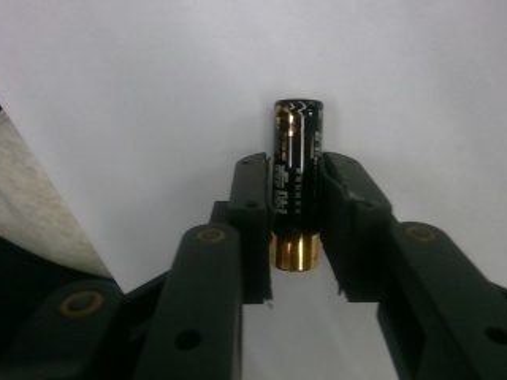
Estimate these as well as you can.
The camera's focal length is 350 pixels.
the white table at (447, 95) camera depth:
10 centimetres.
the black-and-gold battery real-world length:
5 centimetres.
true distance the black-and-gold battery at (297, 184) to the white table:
6 centimetres.
